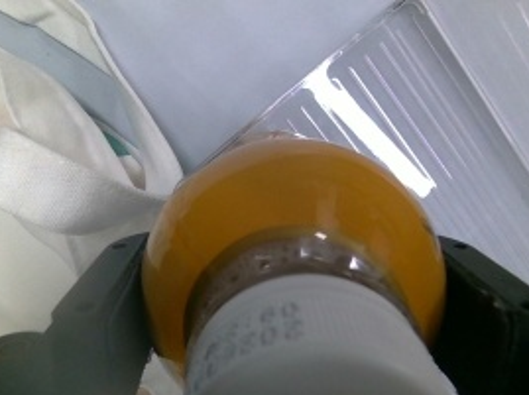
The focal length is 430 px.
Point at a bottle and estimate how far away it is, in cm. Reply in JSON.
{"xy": [293, 274], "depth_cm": 6.6}
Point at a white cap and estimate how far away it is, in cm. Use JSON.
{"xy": [319, 394], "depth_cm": 5.1}
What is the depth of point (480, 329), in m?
0.078
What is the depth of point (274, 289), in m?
0.062
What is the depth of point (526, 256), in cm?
26.2
